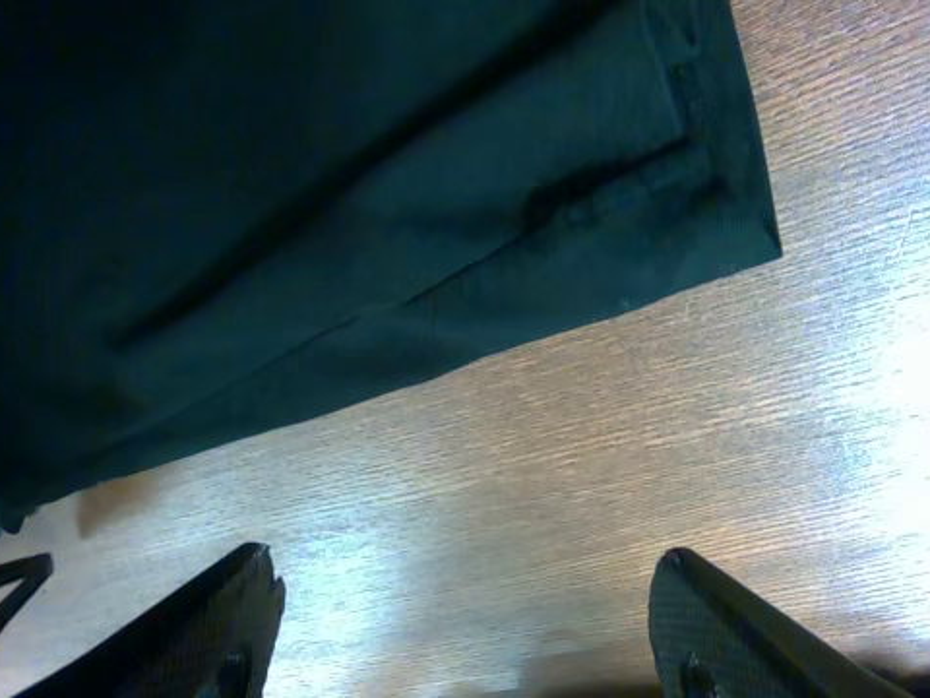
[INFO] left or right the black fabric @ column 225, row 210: Left.
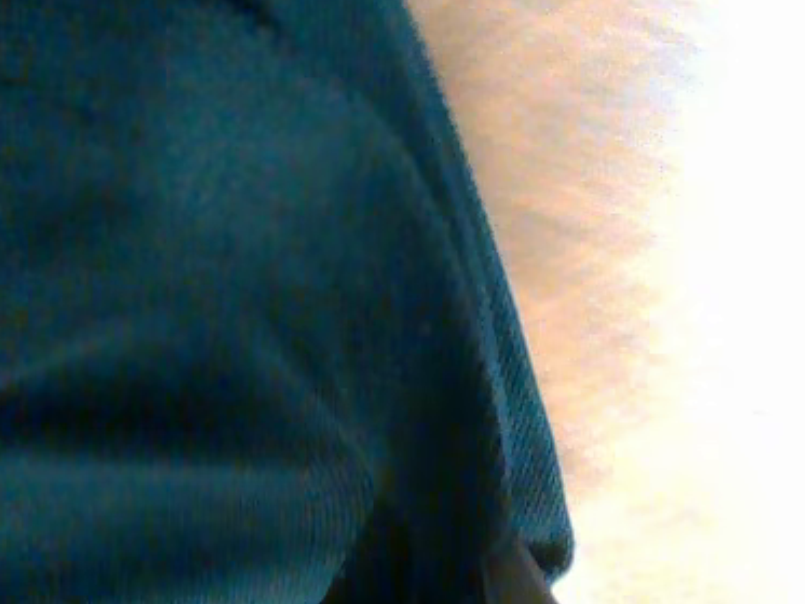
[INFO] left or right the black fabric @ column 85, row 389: Left.
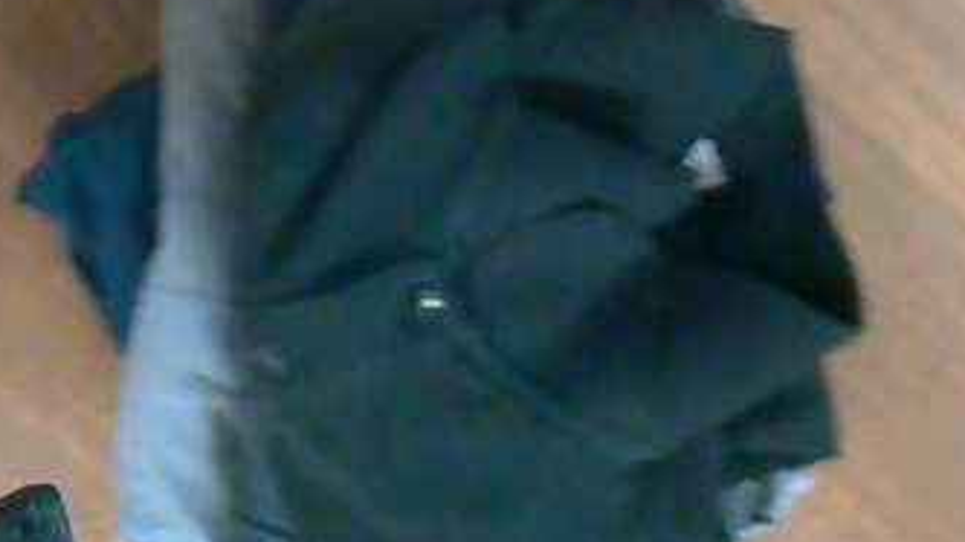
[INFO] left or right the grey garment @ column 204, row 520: Left.
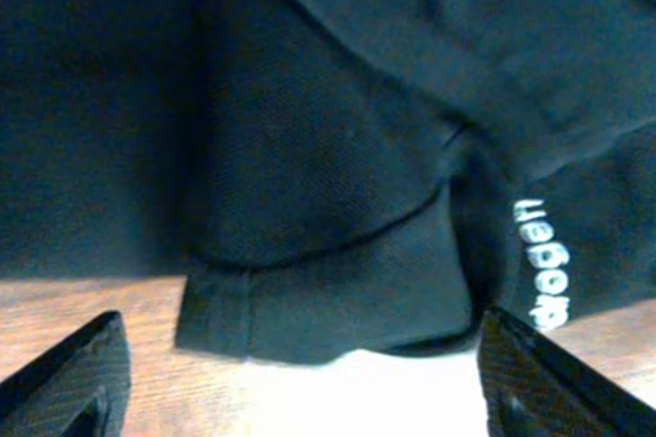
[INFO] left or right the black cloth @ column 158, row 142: Left.
